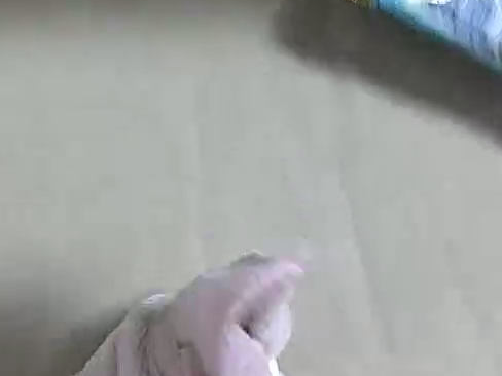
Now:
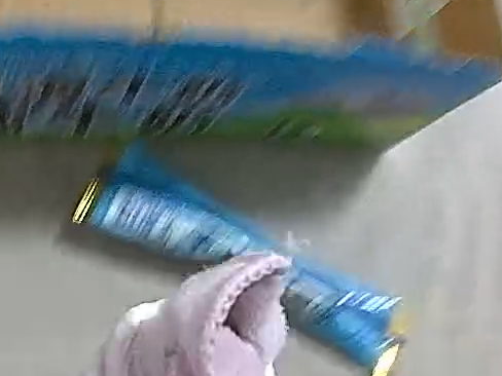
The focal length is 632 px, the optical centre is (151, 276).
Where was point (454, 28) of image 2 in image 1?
out of view
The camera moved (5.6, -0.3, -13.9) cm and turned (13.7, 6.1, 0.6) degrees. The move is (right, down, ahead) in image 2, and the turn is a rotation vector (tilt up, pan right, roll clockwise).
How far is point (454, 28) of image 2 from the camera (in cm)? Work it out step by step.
Match in image 1: out of view, so can't triangulate
Depth ~ 23.8 cm
